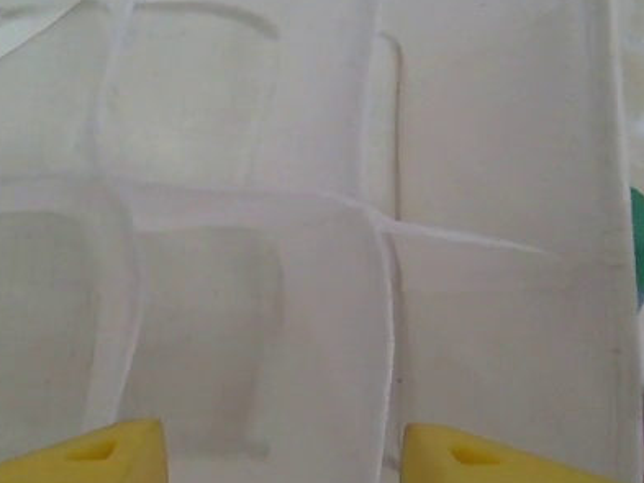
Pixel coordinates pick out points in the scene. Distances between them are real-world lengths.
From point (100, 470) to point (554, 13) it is 18 cm.
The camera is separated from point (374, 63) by 27 cm.
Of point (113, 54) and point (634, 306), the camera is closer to point (634, 306).
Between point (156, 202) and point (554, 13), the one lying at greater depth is point (156, 202).
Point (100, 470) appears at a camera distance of 7 cm.
